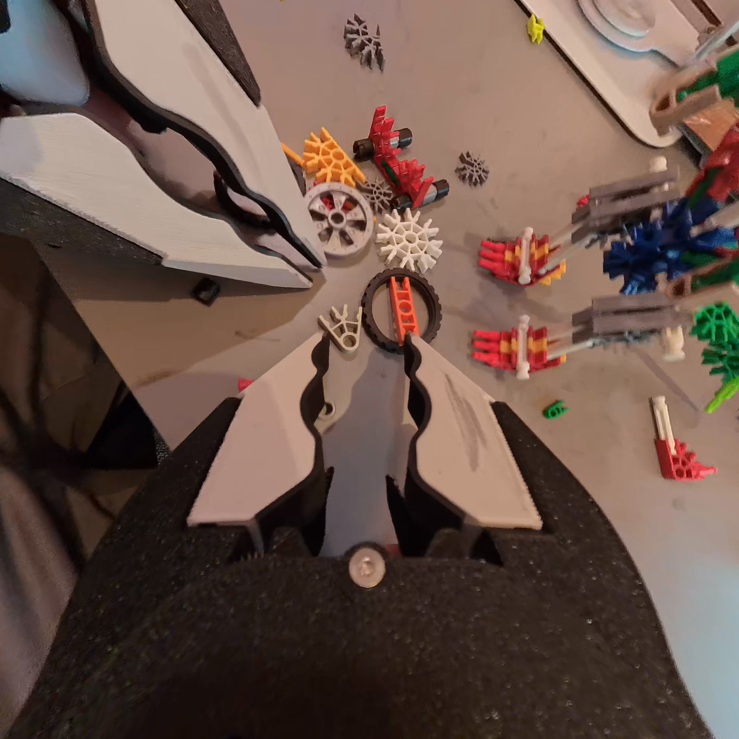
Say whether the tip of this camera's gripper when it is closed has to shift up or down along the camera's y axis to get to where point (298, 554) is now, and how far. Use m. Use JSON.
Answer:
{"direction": "down", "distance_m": 0.048}

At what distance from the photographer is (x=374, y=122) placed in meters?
0.170

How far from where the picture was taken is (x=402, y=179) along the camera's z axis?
170mm

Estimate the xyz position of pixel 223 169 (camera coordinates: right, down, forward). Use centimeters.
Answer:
(-5.2, -7.2, 11.1)

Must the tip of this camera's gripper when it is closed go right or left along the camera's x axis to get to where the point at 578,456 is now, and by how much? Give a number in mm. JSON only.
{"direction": "right", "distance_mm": 116}

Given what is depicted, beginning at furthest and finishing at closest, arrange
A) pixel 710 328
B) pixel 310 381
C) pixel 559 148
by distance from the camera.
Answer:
pixel 559 148, pixel 710 328, pixel 310 381

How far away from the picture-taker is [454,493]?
0.068 m

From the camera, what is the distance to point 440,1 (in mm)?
223

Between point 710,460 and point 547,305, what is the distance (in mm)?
140

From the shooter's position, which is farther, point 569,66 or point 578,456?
point 569,66

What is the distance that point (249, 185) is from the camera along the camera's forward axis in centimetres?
11.2

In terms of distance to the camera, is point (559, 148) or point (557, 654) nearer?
point (557, 654)

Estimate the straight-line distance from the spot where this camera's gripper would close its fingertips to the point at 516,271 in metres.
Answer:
0.096

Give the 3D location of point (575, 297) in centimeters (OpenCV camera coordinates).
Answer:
(13.0, -4.6, 19.6)

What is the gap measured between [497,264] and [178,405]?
178 millimetres

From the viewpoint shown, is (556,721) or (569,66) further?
(569,66)

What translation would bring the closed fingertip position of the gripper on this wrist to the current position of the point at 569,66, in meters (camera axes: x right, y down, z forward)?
(0.155, -0.221, 0.089)

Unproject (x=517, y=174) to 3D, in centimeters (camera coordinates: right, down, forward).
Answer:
(9.8, -12.9, 20.6)

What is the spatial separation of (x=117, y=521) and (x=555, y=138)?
31.1 centimetres

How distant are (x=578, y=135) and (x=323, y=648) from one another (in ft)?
1.057

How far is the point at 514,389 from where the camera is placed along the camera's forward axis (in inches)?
6.79

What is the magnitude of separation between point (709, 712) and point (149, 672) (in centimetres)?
27.0

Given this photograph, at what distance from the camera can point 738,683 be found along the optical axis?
0.540 feet

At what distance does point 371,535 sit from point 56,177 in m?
0.163

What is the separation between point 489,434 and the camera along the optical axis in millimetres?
82

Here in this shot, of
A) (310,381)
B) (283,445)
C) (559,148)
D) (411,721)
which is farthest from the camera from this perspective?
(559,148)

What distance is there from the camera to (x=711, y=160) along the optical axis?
108 millimetres
